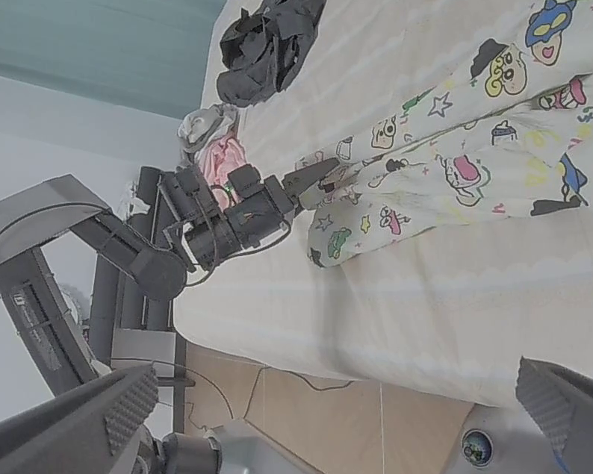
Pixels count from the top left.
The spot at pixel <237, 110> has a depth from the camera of 41.9 inches.
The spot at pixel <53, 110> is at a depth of 99.8 inches.
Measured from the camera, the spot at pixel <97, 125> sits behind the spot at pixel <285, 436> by 40.6 inches.
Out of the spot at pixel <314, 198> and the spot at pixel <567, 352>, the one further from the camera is the spot at pixel <314, 198>.
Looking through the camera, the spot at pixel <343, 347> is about 19.0 inches away.
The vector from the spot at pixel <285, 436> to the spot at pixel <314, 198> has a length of 58.9 inches.
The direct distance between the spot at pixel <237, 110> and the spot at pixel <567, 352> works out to 39.8 inches.
